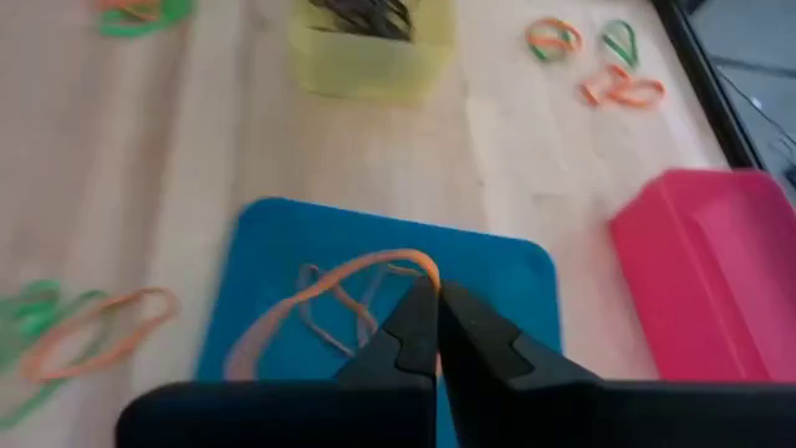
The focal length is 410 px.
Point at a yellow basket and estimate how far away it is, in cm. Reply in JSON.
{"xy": [371, 52], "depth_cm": 29.2}
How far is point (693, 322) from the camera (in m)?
0.270
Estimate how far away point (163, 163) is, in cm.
27.5
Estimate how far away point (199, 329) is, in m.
0.239
